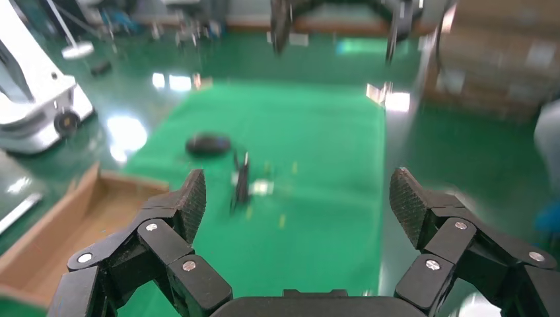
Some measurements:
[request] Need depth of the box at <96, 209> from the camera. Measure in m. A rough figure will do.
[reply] Roughly 0.58m.
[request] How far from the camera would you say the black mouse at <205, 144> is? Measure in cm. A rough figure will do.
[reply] Roughly 67cm.
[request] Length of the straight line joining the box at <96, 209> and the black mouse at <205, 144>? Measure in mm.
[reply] Roughly 259mm.
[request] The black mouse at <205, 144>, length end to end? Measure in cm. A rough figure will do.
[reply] Roughly 11cm.
